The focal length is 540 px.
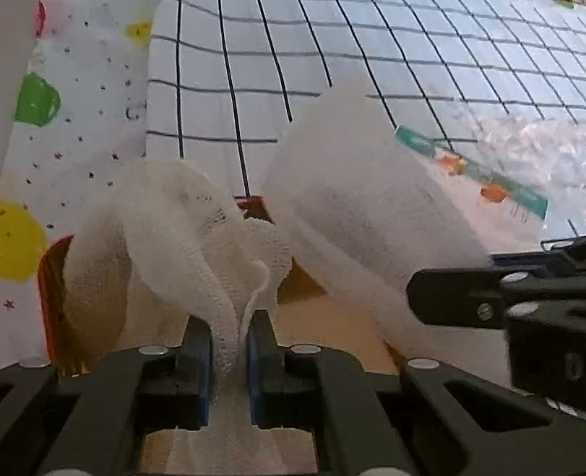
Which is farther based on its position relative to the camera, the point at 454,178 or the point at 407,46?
the point at 407,46

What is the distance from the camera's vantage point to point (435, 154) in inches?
13.25

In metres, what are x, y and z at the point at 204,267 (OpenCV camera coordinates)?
(-0.023, 0.008, 0.138)

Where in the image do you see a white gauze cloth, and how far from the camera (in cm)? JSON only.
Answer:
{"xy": [175, 234], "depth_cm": 14.5}

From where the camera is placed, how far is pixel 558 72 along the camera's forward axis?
48.0 cm

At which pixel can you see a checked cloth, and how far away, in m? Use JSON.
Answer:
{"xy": [378, 53], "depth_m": 0.431}

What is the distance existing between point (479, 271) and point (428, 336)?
0.142 feet

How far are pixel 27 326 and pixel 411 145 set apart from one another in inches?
9.82

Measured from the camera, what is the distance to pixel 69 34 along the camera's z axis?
378mm

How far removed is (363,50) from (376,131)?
29.2 centimetres

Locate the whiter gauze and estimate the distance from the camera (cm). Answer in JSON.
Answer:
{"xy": [371, 205], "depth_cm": 17.4}

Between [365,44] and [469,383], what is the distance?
395 mm

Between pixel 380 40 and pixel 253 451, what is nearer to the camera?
pixel 253 451

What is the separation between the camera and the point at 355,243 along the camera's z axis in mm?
183

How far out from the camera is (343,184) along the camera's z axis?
0.578 feet

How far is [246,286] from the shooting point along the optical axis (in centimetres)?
14.2

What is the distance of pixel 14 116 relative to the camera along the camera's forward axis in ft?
1.057

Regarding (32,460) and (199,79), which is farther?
(199,79)

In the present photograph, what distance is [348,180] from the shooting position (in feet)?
0.574

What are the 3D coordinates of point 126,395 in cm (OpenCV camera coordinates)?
(-2.7, 2.6, 8.3)
